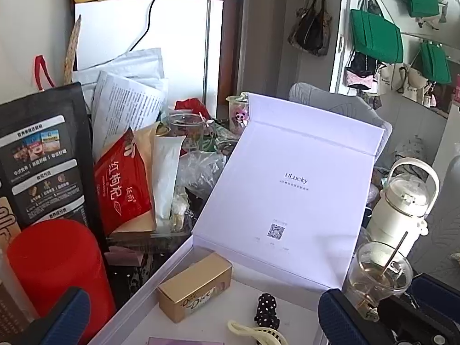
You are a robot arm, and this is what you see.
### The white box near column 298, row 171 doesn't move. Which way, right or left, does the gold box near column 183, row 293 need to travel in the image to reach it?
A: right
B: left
A

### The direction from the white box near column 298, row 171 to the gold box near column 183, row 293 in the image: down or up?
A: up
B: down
B

